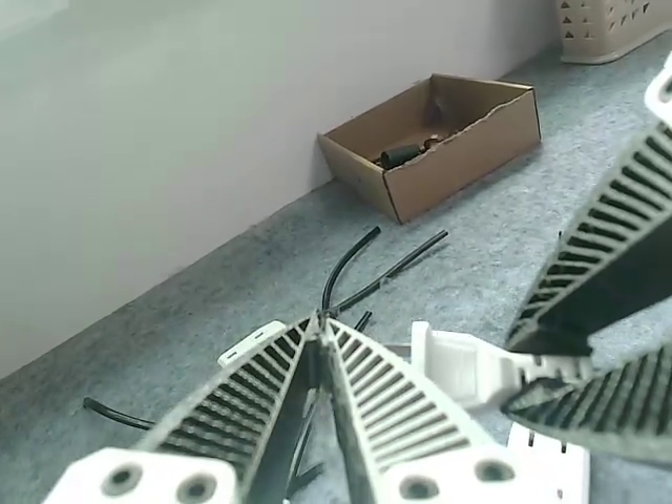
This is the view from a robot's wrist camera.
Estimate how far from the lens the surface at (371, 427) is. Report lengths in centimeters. 8
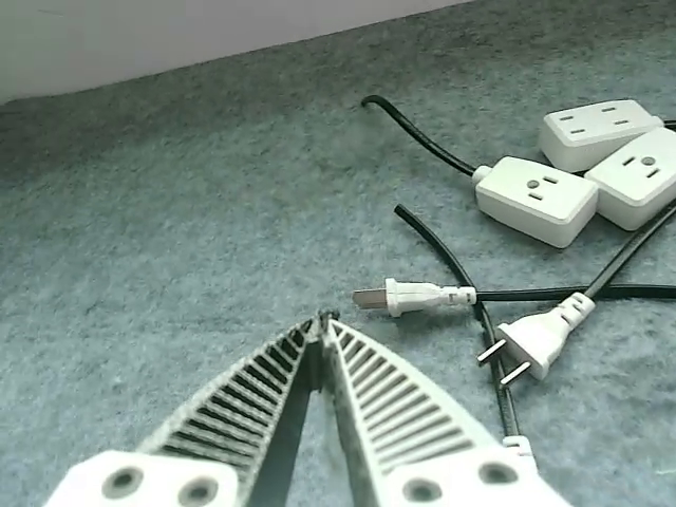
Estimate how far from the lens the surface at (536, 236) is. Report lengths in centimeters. 22
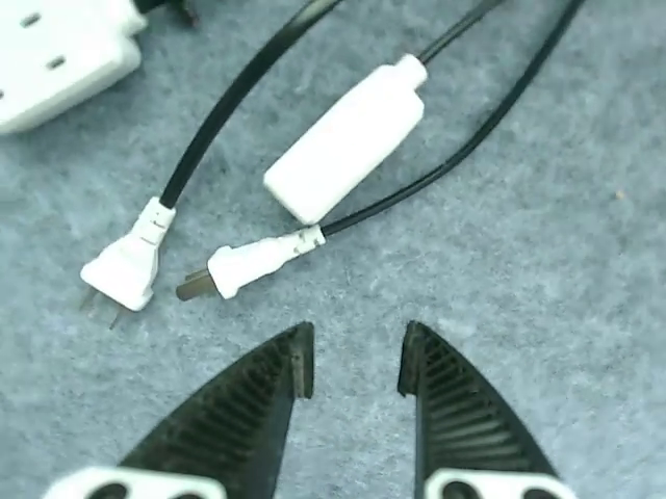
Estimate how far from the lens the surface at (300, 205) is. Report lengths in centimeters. 14
